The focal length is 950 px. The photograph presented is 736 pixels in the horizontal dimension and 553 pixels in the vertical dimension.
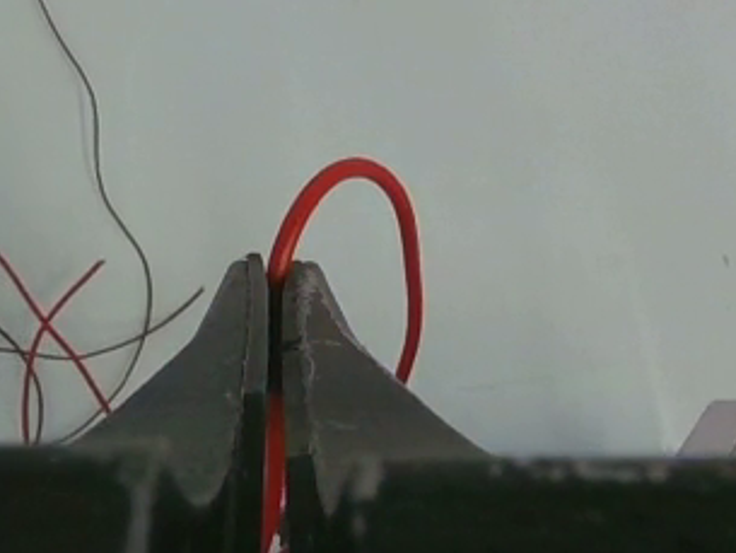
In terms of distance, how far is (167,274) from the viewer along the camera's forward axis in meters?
0.54

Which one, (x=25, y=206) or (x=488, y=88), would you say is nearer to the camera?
(x=25, y=206)

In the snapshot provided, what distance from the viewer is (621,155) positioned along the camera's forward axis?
0.68 metres

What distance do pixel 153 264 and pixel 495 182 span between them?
9.40 inches

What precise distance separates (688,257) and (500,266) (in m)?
0.15

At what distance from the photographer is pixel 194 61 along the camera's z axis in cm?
58.4

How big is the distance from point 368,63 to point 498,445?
0.851 ft

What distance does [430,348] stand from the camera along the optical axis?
0.59 meters

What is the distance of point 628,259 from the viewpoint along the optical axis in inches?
26.06

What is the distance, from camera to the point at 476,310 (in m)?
0.61

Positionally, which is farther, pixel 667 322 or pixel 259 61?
pixel 667 322

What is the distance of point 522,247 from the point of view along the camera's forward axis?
24.96 inches

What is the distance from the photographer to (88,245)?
0.53 metres

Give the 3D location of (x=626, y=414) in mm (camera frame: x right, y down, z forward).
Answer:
(163, 86, 629)

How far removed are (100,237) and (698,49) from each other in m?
0.48

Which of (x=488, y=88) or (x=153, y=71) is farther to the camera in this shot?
(x=488, y=88)

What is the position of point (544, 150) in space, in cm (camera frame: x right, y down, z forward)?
(12.1, -8.8, 66.2)
